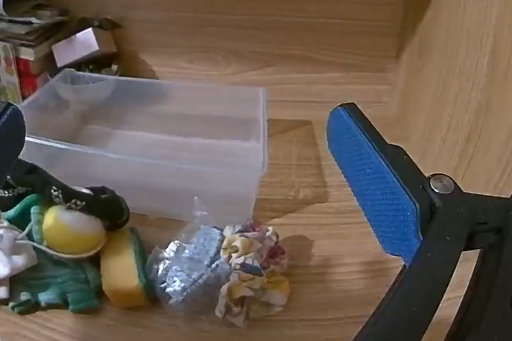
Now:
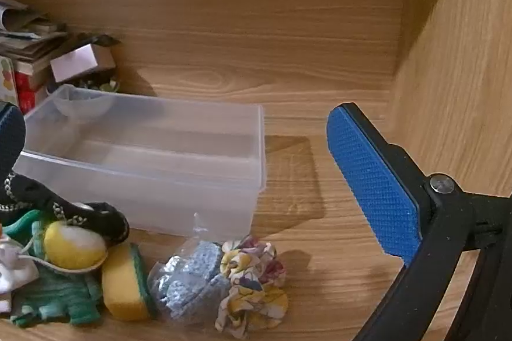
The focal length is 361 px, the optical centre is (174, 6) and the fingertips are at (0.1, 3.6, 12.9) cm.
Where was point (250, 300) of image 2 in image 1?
[251, 286]
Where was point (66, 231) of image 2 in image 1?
[65, 216]
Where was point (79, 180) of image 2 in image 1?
[79, 164]
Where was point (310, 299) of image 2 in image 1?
[313, 286]
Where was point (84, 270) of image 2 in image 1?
[82, 255]
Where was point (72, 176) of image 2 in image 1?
[72, 160]
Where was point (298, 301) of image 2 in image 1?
[300, 287]
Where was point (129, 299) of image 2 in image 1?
[128, 286]
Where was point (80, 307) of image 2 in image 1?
[79, 293]
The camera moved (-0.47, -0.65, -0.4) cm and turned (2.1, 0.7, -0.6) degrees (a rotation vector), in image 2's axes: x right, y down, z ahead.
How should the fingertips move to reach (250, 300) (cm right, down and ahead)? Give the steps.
Same point in image 1: (251, 286)
Lens distortion: too large to triangulate
Depth by eye ≈ 17.0 cm
Right of the camera ≈ 4.9 cm
Down from the camera ≈ 18.9 cm
From the fingertips = (right, down, depth) − fingertips = (4.9, 18.9, 17.0) − (0.1, 3.6, 12.9) = (4.8, 15.3, 4.1) cm
Is that point where the fingertips would close? no
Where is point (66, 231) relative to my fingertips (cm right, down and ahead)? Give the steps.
Same point in image 1: (65, 216)
Lens distortion: too large to triangulate
Depth by eye ≈ 21.7 cm
Right of the camera ≈ -7.9 cm
Down from the camera ≈ 16.4 cm
From the fingertips = (right, down, depth) − fingertips = (-7.9, 16.4, 21.7) − (0.1, 3.6, 12.9) = (-8.0, 12.8, 8.8) cm
Is that point where the fingertips would close? no
